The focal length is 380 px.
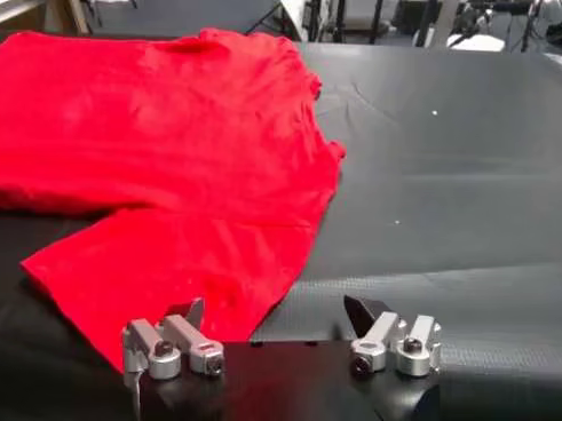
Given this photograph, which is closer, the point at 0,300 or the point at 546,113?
the point at 0,300

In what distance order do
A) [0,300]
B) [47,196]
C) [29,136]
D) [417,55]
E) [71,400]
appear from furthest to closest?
[417,55]
[29,136]
[47,196]
[0,300]
[71,400]

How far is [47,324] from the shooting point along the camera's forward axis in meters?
0.227

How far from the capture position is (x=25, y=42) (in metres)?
0.550

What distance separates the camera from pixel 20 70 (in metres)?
0.483

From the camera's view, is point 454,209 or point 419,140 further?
point 419,140

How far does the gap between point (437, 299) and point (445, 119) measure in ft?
0.886

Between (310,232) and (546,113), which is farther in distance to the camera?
(546,113)

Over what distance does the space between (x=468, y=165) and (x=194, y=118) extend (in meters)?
0.289

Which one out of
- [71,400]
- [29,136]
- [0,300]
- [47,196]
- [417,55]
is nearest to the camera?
[71,400]

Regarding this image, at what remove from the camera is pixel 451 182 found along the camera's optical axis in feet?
1.190

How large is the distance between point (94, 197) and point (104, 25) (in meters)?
3.683

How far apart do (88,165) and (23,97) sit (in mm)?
185

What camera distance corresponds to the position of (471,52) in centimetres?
63.6

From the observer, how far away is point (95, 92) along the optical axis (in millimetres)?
441

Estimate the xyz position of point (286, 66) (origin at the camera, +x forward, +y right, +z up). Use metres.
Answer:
(0.518, 0.007, 0.196)

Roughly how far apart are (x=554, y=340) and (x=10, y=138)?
0.483 metres

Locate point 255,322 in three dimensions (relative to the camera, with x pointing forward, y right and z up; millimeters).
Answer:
(232, -16, -69)

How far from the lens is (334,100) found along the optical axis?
481 millimetres

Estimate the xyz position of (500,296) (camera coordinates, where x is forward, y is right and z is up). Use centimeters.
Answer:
(26.5, 15.0, -5.9)

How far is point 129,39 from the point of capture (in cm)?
62.3

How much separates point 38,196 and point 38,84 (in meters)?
0.244

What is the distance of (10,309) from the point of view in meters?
0.232
